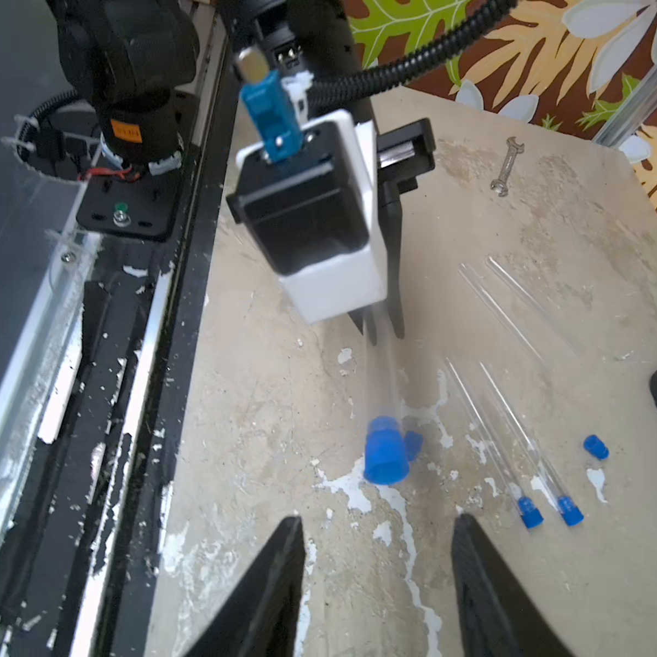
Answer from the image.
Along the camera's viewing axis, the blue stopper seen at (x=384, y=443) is 0.137 meters out.
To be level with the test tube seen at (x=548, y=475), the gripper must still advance 0.192 meters.
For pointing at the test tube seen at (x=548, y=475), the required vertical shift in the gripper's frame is down.
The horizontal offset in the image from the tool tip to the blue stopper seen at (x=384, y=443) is 0.002 meters right.
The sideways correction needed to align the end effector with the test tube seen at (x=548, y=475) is 0.161 meters right.
